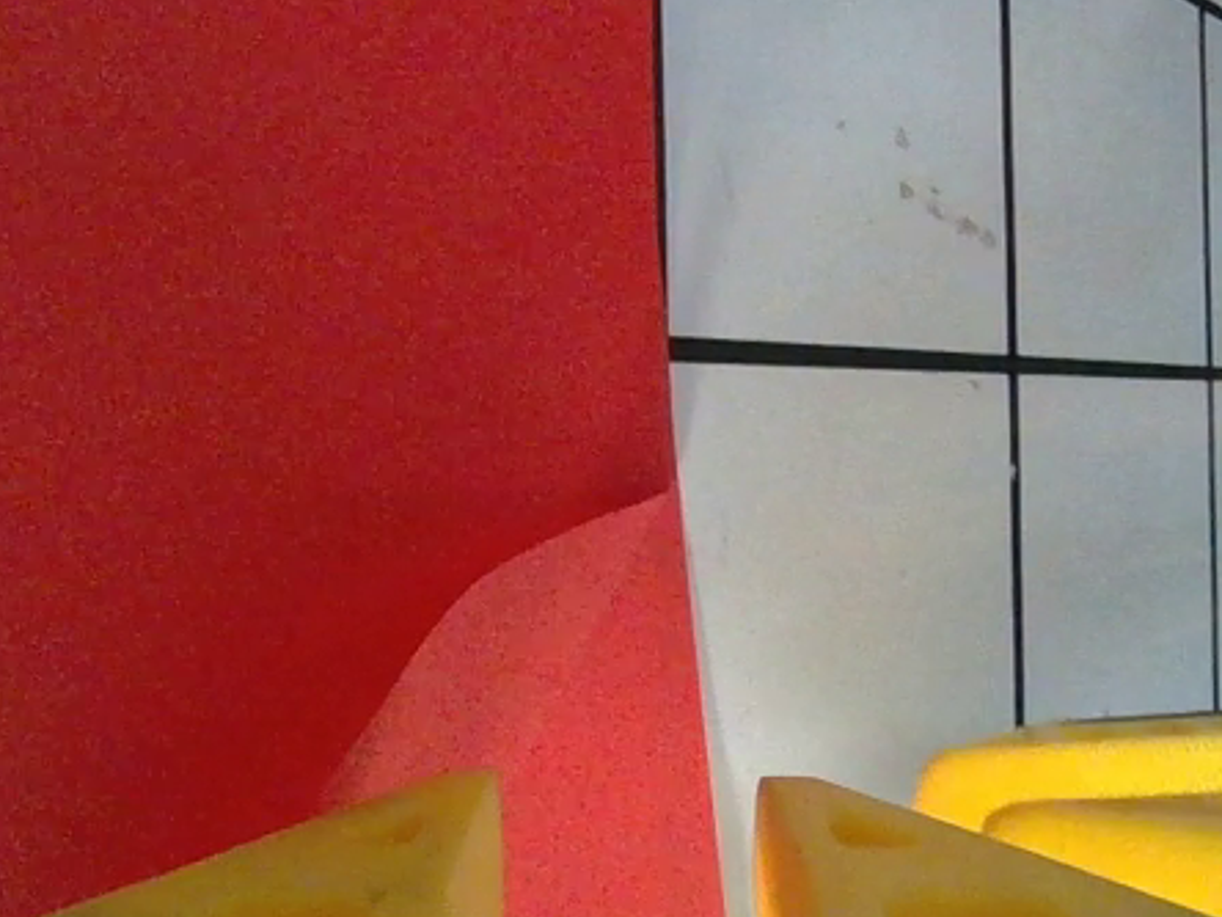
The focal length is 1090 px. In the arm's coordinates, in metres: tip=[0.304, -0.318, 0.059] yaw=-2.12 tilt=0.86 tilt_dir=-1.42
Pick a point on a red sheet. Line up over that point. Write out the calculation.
Red sheet: pixel (268, 50)
Going straight down, the gripper lands at: (350, 728)
Error right in the image ~ -0.013 m
Error up in the image ~ 0.079 m
Image right, in the arm's axes = (cos(yaw), sin(yaw)) = (cos(-2.12), sin(-2.12)) = (-0.522, -0.853)
Image up, in the arm's axes = (-sin(yaw), cos(yaw)) = (0.853, -0.522)
Move = error right * image right + error up * image up = -0.013 * (-0.522, -0.853) + 0.079 * (0.853, -0.522) = (0.074, -0.030) m
Target = tip + move = (0.304, -0.318) + (0.074, -0.030) = (0.378, -0.348) m
Length of the move = sqrt(0.074**2 + (-0.030)**2) = 0.080 m
Lined up before moving (within 0.02 m)? 0.080 >= 0.02, so no
